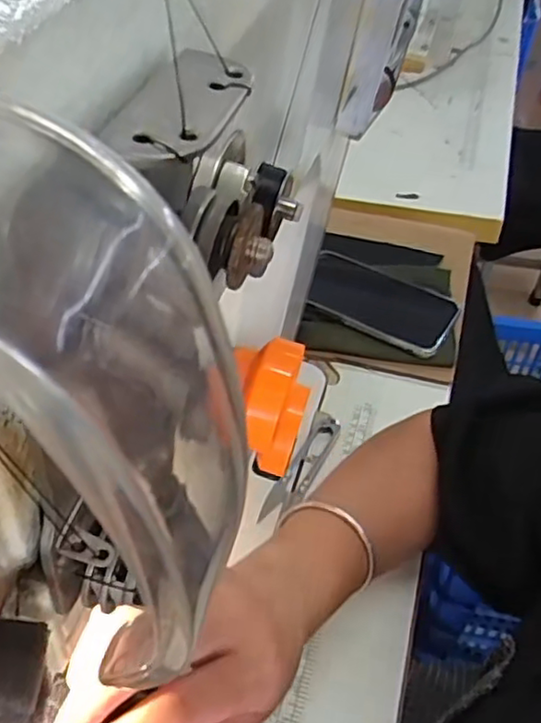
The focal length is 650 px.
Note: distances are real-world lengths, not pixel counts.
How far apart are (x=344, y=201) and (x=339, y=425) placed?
360 millimetres

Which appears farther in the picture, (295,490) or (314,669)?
(295,490)

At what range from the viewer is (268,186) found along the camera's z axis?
0.611 ft

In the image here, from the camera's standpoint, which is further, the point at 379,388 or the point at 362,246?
the point at 362,246

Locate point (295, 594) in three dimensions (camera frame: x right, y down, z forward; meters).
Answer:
(0.014, 0.126, 0.343)

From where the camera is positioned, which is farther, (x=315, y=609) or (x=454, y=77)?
(x=454, y=77)

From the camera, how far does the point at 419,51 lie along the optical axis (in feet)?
3.671

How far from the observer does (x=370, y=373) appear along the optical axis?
0.621 meters

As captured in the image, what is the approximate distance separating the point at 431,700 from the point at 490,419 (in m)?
0.288

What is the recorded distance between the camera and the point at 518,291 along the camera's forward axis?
185.7 cm

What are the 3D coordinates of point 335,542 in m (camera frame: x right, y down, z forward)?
(0.037, 0.105, 0.369)

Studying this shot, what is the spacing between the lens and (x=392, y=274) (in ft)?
2.227

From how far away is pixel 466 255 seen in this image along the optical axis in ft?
2.351

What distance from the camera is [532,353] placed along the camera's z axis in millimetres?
969

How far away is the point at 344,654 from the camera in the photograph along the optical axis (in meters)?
0.435

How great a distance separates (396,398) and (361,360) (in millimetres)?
51

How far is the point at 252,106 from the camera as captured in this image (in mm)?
221

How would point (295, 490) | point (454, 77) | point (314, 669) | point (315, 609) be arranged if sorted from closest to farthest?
point (315, 609)
point (314, 669)
point (295, 490)
point (454, 77)

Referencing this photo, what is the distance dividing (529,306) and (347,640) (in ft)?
5.331

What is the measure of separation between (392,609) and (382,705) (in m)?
0.068

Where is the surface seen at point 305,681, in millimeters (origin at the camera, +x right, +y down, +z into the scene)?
(24, 216, 425)

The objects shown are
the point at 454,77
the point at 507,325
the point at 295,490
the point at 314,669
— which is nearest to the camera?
the point at 314,669

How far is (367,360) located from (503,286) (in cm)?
136.8
